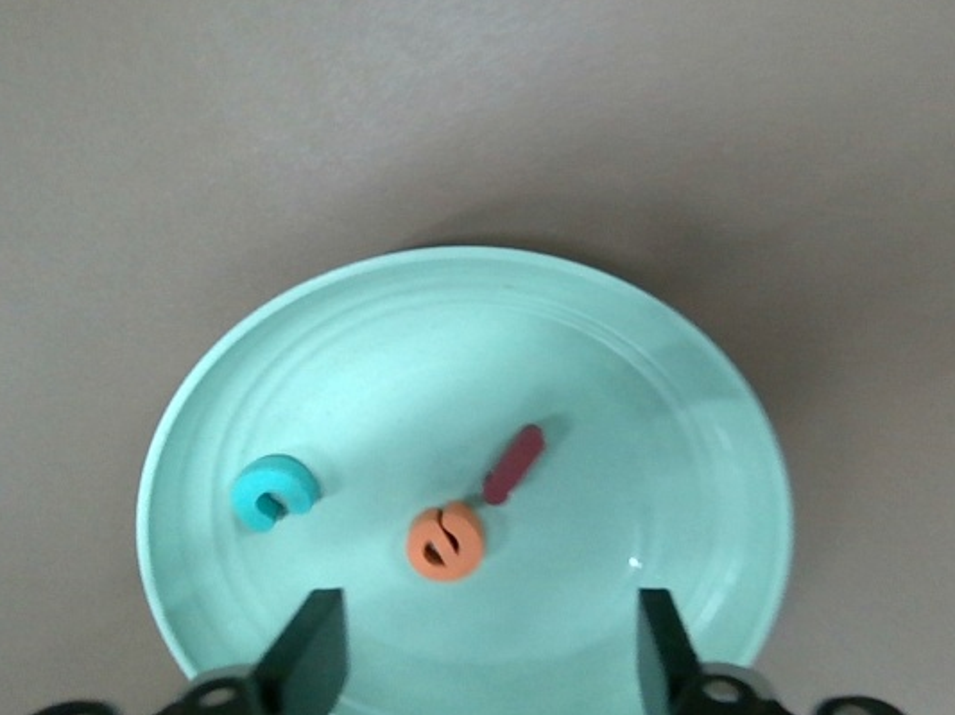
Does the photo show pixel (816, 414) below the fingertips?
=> no
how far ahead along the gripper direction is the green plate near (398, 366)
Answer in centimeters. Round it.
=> 5 centimeters
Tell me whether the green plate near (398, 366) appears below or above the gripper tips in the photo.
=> above
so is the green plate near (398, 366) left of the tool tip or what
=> yes
